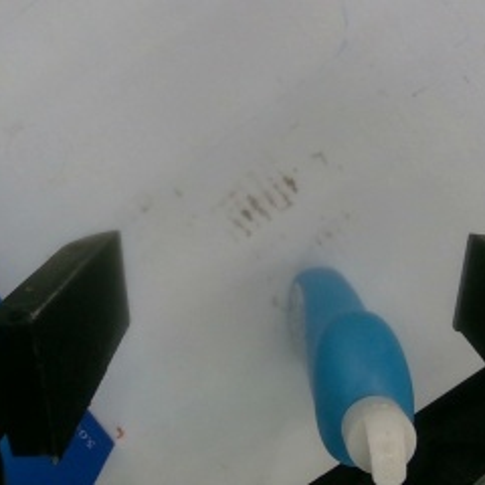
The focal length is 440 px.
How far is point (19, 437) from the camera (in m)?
0.074
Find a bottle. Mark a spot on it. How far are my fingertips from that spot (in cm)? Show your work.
Where the fingertips would meet: pixel (286, 271), depth ≈ 11.4 cm
Bottle: pixel (348, 344), depth ≈ 23.3 cm
Ahead = object depth - fingertip depth = 23.3 - 11.4 = 11.9 cm
Right of the fingertips ≈ 4.3 cm
Down from the fingertips ≈ 4.6 cm
Distance = sqrt(ahead^2 + right^2 + down^2) = sqrt(11.9^2 + 4.3^2 + 4.6^2) = 13.5 cm
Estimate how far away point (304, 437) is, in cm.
40.3
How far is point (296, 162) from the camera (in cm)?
36.9
